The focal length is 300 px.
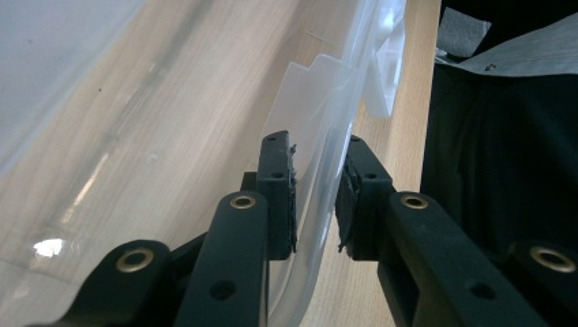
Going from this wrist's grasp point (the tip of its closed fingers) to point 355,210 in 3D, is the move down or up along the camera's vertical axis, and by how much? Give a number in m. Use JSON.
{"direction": "down", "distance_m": 0.018}

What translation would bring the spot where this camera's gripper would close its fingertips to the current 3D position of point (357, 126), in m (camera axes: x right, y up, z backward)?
(0.045, 0.023, -0.108)

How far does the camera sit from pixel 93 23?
0.190 meters

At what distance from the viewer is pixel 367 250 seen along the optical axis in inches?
3.48

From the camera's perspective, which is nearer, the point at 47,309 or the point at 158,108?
the point at 47,309

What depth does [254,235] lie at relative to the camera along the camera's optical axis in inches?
2.62

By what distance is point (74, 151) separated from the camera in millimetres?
159

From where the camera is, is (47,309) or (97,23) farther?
(97,23)

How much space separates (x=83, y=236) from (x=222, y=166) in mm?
78

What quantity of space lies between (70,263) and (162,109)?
9.5 cm

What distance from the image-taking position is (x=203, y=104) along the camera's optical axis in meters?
0.189

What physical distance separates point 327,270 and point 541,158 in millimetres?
199

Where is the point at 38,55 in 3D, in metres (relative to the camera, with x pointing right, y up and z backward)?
(-0.148, 0.064, -0.174)

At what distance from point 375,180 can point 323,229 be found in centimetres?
2.2

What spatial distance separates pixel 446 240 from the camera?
0.063 m

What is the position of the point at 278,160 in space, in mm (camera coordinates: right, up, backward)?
(-3, 1, -93)

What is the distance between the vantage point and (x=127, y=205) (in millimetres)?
157

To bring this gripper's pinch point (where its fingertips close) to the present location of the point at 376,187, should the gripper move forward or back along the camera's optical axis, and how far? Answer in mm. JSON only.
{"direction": "back", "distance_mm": 25}

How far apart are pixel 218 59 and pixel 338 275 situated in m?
0.162

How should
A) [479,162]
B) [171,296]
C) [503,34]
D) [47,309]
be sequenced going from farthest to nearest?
[503,34]
[479,162]
[47,309]
[171,296]

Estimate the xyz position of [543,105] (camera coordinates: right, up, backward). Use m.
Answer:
(0.222, 0.051, -0.256)

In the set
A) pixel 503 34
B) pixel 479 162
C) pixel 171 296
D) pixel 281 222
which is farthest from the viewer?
pixel 503 34

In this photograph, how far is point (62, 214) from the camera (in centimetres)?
14.7

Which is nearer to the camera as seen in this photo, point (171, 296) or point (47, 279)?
point (171, 296)

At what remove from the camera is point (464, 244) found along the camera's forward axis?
0.202 ft

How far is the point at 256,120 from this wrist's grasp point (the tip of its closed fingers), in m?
0.095

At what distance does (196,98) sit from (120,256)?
0.474ft
